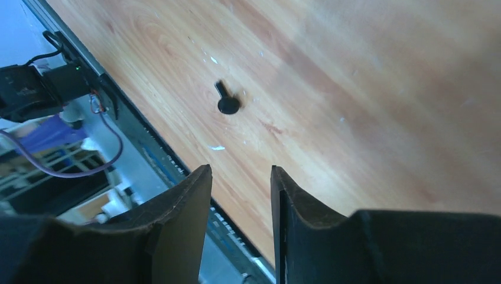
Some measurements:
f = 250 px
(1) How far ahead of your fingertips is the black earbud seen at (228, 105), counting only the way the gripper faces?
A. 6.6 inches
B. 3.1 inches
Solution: B. 3.1 inches
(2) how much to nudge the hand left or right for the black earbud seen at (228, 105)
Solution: left by 0.4 inches
